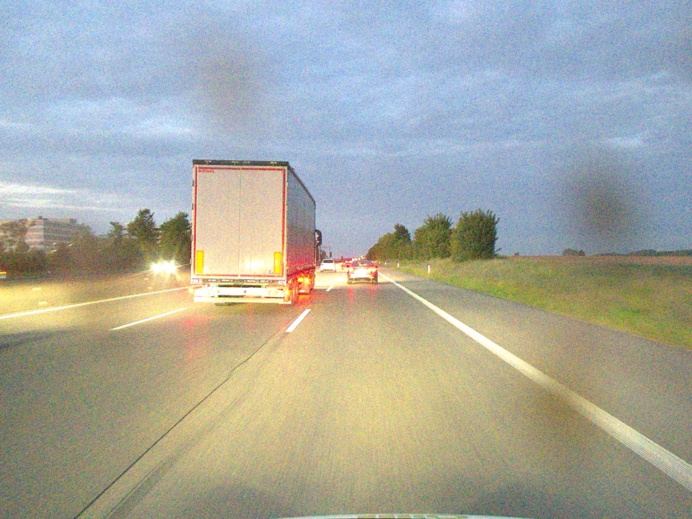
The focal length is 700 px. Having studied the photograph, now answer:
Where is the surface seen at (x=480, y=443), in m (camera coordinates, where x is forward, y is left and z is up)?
(5.84, -1.13, -1.47)

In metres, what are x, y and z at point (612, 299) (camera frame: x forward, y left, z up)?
(18.83, -7.29, -1.05)

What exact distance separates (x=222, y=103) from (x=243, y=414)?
11.8 m

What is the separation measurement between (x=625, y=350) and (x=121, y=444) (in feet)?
29.2

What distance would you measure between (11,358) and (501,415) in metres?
7.53

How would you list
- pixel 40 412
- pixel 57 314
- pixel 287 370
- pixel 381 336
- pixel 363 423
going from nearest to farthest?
pixel 363 423 < pixel 40 412 < pixel 287 370 < pixel 381 336 < pixel 57 314

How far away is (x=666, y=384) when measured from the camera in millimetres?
8488

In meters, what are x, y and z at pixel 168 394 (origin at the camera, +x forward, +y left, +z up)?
(7.98, 1.99, -1.45)

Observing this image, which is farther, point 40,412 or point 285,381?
point 285,381

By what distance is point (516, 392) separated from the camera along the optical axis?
26.5ft

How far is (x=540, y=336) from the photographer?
13.9 m

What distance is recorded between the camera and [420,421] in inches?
259

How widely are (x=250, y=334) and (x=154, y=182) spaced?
202 inches

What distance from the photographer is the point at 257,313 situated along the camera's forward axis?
63.4 ft

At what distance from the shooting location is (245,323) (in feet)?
56.3

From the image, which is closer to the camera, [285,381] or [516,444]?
[516,444]

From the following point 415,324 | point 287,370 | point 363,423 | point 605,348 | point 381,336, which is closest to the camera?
point 363,423

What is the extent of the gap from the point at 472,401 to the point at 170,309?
14138 millimetres

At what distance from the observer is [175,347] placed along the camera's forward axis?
1206 cm

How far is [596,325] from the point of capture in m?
16.2

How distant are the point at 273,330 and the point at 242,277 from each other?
307 centimetres

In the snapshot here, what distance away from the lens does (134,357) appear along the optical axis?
35.2 feet

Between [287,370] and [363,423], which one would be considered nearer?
[363,423]
